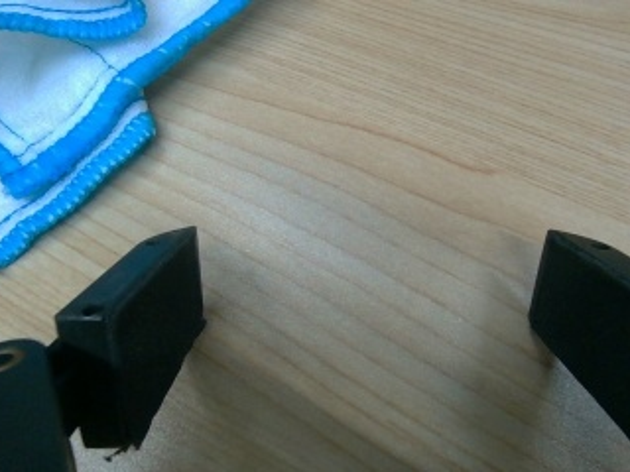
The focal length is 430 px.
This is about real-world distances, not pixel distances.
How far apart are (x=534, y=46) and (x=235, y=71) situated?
102 millimetres

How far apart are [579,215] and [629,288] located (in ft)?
0.182

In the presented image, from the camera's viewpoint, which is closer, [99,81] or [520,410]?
[520,410]

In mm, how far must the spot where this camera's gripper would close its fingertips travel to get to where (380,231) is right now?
10

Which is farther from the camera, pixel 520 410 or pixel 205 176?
pixel 205 176

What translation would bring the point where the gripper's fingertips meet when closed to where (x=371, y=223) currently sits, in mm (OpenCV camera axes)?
(4, -10, 1)

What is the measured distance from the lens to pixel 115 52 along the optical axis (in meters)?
0.127

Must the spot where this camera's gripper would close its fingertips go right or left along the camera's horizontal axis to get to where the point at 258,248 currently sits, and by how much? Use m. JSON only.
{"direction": "left", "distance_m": 0.026}

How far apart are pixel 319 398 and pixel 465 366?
3.3 centimetres

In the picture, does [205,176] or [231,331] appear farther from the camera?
[205,176]

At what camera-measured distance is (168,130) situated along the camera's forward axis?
0.129m

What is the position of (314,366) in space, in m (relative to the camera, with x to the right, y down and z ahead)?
(0.000, 0.029, 0.096)

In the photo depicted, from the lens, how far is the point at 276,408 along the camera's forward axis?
0.302ft

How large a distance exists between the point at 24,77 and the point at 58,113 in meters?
0.015

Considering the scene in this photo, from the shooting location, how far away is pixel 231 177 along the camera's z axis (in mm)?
120

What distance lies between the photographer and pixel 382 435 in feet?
0.292

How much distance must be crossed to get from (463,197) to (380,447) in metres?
0.067

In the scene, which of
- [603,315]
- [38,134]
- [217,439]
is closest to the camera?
[603,315]

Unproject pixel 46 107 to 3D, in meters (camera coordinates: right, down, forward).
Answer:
(-0.075, -0.036, 0.120)

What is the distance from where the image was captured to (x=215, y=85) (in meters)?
0.137

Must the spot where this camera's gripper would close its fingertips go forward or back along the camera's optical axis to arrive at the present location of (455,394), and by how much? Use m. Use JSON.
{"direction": "back", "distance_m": 0.020}

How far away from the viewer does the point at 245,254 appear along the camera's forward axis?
0.109 meters

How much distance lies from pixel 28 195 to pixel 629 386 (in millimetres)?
139

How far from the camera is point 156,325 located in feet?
0.236

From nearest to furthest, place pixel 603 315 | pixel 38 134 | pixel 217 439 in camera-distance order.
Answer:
pixel 603 315 → pixel 217 439 → pixel 38 134

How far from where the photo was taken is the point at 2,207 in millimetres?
114

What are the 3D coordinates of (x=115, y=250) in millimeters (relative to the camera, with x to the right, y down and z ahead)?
(-51, 4, 110)
